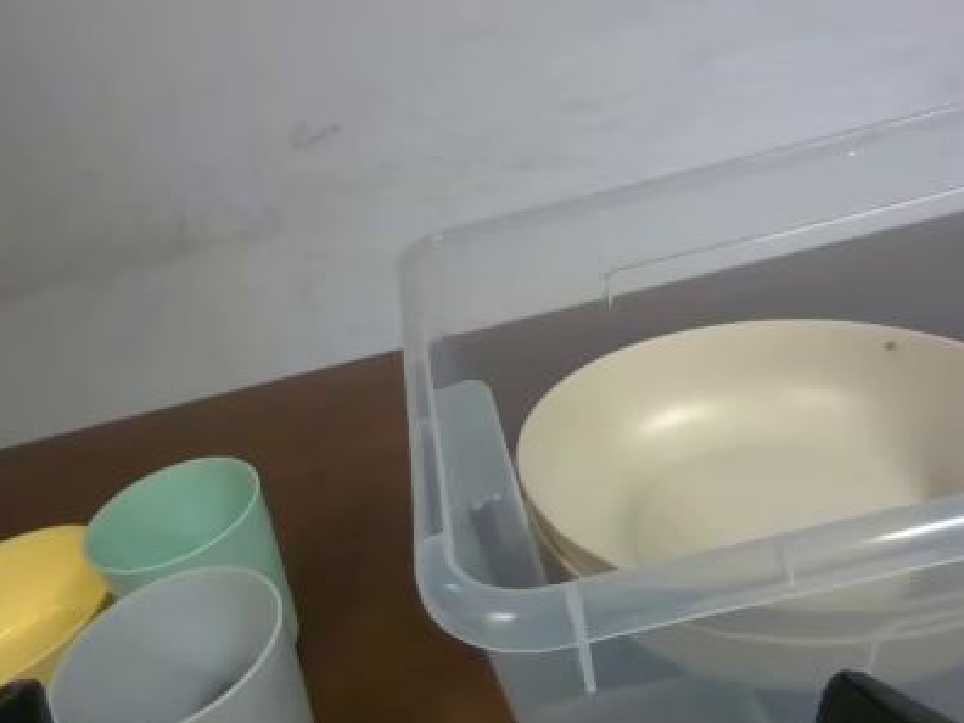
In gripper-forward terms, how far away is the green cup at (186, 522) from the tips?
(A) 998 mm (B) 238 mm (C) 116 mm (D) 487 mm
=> (B)
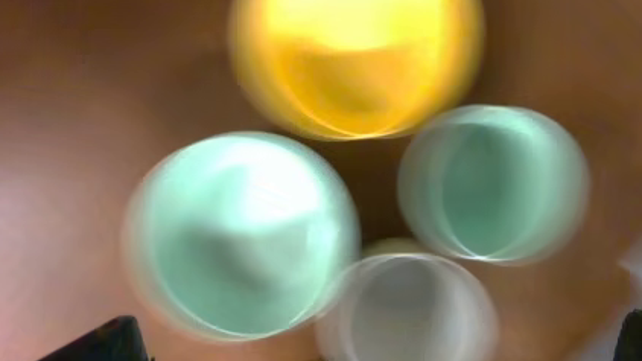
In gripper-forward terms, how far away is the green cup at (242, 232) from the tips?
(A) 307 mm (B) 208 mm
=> (B)
